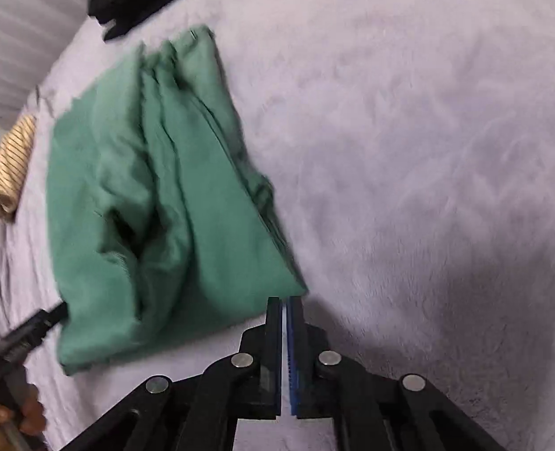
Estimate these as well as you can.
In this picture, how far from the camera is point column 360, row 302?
10.6 centimeters.
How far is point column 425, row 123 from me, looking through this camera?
9.8 centimeters.
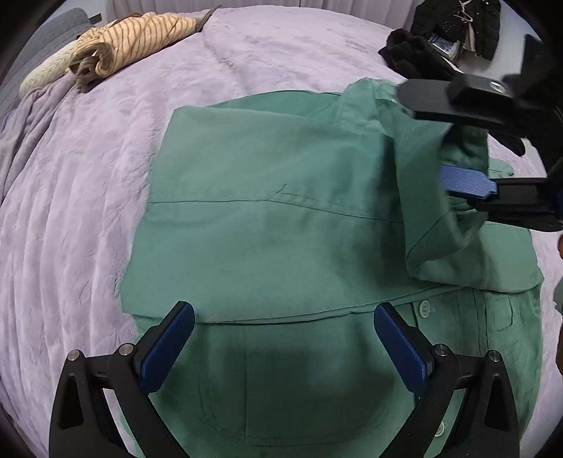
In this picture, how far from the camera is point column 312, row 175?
17.9 centimeters.
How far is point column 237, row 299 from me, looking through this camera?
13.7 centimeters.
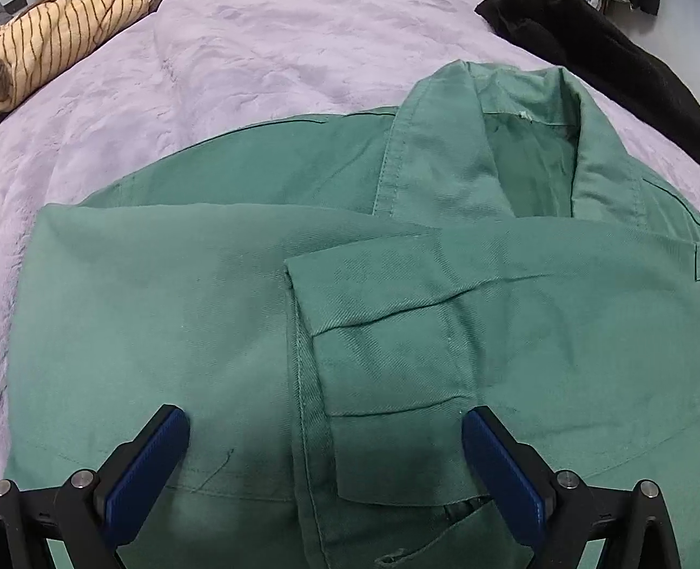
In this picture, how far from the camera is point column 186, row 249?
11.3 centimeters.
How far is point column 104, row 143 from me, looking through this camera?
16.4 centimeters.
